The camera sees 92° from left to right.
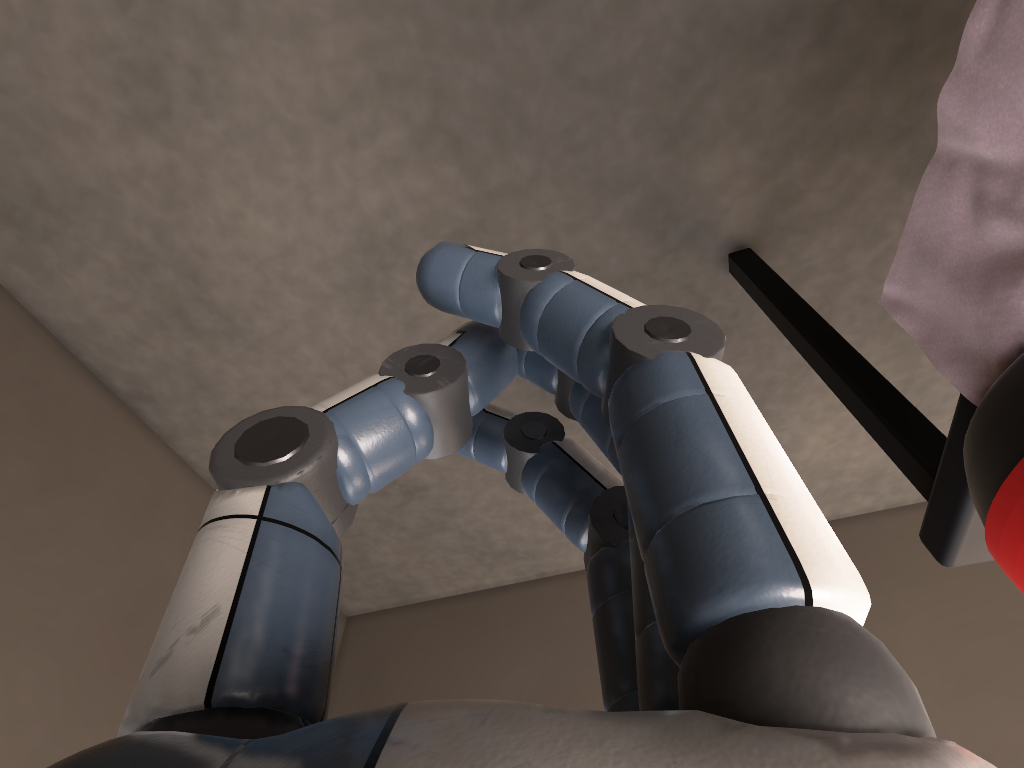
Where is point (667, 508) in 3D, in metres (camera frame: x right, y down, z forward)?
(0.017, 0.014, 0.054)

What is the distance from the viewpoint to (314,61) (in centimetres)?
88.3

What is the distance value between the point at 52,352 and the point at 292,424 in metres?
1.53

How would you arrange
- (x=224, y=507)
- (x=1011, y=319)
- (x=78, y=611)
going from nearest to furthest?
(x=224, y=507)
(x=1011, y=319)
(x=78, y=611)

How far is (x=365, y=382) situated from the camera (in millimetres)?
106

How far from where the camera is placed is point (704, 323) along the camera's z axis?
3.14 inches

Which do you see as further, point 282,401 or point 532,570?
point 532,570

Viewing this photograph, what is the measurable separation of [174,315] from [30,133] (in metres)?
0.41

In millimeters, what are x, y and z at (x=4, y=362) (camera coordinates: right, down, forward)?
(-1110, -47, 1090)

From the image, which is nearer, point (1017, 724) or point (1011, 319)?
point (1011, 319)

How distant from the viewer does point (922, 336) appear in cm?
47.0

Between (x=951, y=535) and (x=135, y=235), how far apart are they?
145.9cm

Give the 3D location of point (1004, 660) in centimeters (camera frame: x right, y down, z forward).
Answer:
(128.5, 72.1, 130.0)

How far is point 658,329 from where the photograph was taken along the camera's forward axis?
0.08 metres

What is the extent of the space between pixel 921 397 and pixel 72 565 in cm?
217.6

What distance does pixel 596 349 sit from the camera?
3.25 inches

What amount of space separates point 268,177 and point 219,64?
0.636 ft

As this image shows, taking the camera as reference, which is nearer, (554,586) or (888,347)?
(888,347)

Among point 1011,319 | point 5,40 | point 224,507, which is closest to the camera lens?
point 224,507

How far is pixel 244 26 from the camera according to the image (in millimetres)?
851

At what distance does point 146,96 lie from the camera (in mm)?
910

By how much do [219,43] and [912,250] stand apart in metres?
1.07

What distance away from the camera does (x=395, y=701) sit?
1.71m
